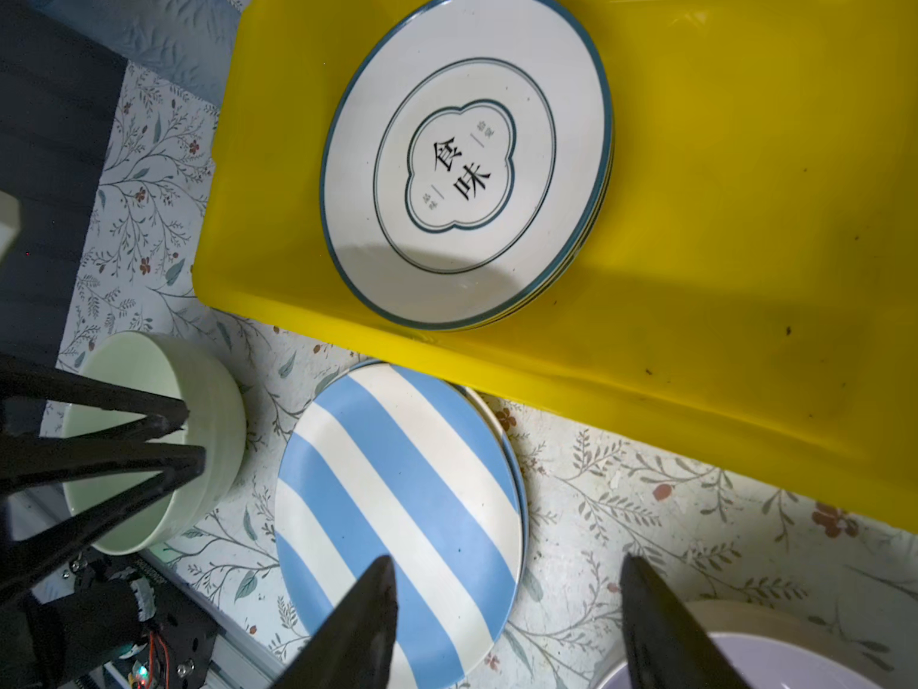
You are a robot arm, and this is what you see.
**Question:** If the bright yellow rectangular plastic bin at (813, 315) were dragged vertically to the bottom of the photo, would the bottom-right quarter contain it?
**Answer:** yes

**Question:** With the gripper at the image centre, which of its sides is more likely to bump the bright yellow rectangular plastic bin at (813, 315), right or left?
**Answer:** right

